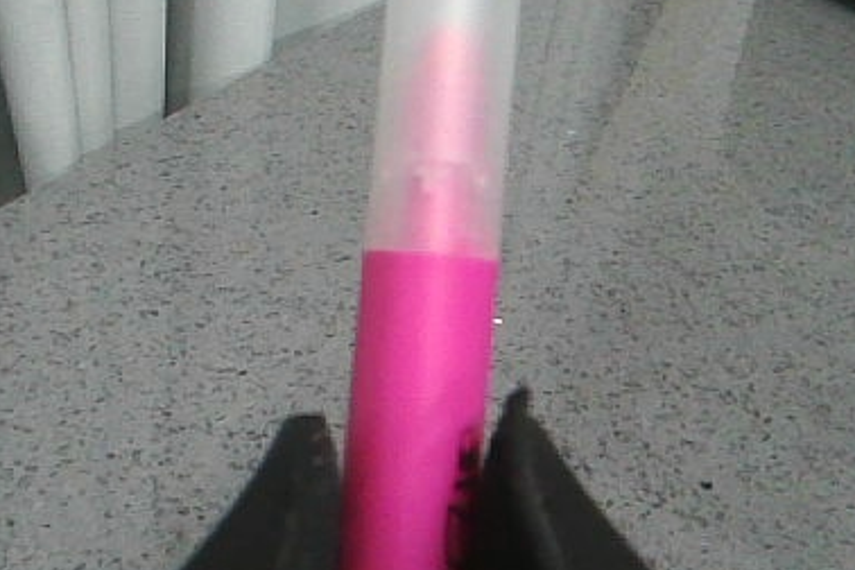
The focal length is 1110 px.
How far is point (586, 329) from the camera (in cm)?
37.6
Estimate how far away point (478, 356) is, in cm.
11.2
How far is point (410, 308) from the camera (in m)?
0.110
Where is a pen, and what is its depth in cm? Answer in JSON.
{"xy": [444, 100], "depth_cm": 11.6}
